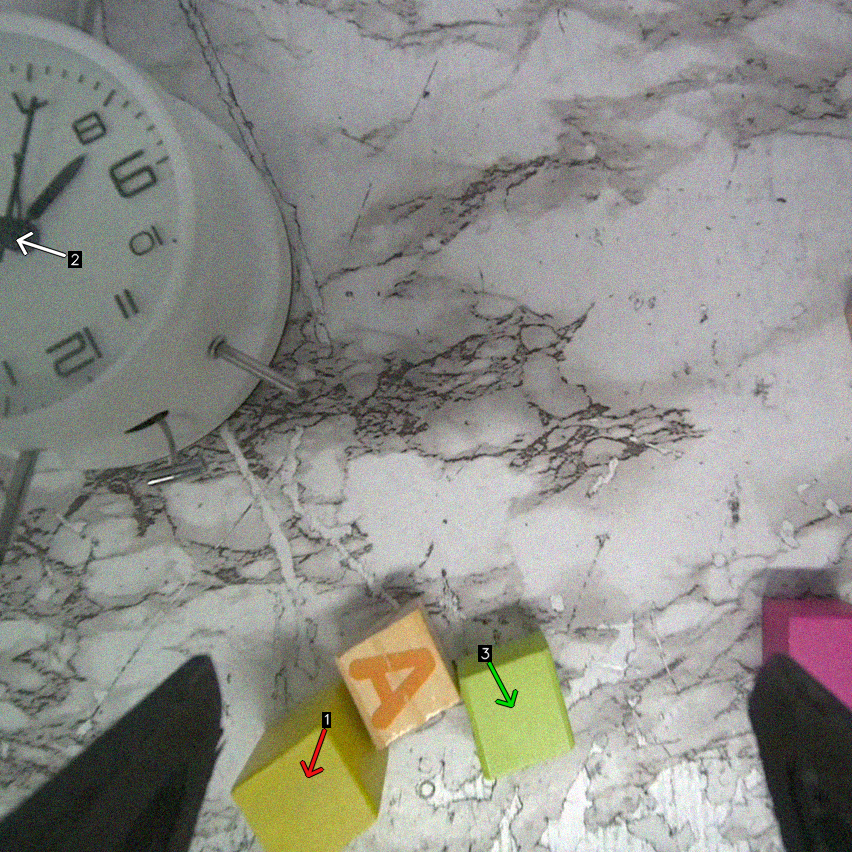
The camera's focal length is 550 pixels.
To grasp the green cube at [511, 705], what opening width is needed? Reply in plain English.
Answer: That'd be about 1.2 inches.
